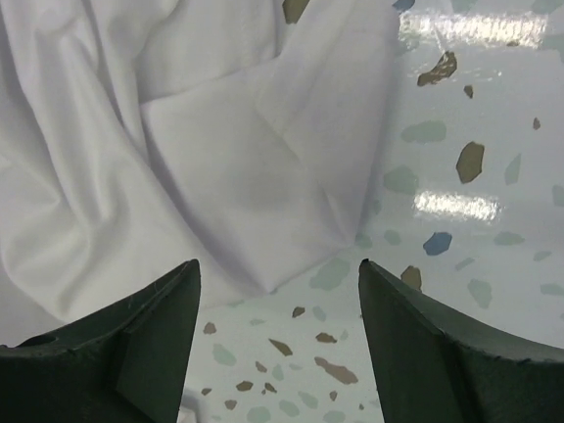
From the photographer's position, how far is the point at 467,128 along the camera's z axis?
18.5 centimetres

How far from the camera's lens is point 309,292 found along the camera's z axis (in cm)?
23.3

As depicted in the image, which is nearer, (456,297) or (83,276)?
(456,297)

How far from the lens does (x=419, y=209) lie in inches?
7.98

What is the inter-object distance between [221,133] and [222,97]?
1.9 cm

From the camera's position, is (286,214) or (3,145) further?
(3,145)

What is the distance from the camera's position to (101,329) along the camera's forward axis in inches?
3.17

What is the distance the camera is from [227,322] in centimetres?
25.4

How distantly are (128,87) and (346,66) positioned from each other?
0.391ft

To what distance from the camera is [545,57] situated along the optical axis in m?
0.17

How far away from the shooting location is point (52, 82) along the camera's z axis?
22.6 cm

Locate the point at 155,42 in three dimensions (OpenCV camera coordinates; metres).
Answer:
(-0.067, -0.089, 0.206)

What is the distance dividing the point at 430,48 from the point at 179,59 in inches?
4.94

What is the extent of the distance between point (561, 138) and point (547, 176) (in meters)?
0.02

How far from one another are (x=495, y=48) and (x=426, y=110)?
0.04 metres

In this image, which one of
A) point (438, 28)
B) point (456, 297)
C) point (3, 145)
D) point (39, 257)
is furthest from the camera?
point (39, 257)

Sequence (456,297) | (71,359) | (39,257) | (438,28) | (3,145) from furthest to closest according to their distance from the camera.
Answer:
1. (39,257)
2. (3,145)
3. (456,297)
4. (438,28)
5. (71,359)

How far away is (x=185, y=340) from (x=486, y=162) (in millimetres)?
160

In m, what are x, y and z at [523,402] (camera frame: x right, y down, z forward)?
(0.033, 0.026, 0.052)

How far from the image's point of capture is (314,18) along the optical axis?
0.607ft

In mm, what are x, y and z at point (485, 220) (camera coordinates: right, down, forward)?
(105, 5, 197)

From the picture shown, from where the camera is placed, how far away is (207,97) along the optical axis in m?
0.21

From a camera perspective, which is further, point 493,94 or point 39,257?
point 39,257
